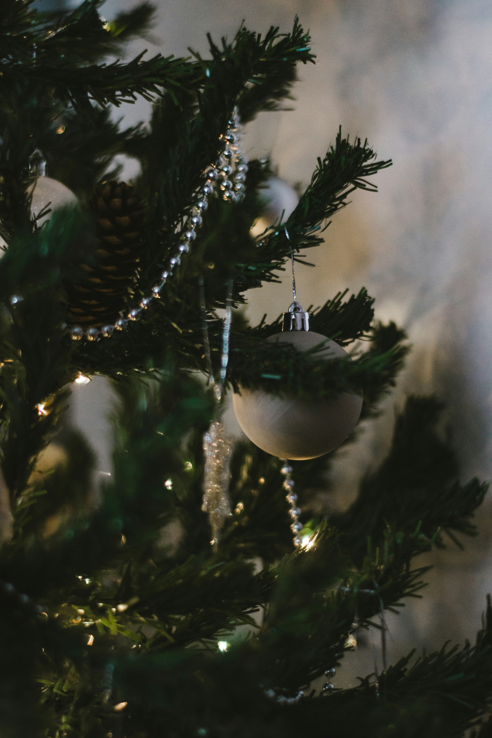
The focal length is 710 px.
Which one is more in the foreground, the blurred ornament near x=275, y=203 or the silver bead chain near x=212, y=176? The silver bead chain
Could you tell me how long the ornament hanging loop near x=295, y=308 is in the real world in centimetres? Approx. 5.3 centimeters
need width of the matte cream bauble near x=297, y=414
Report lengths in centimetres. Approx. 6.0 centimeters
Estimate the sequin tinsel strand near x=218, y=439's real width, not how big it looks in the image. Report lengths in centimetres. Approx. 1.2 centimeters
